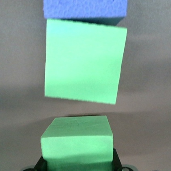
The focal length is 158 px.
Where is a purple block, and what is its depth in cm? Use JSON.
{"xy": [84, 8], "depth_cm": 11.7}
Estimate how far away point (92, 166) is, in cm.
12.2
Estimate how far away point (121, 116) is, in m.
0.203
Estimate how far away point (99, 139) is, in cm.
12.0
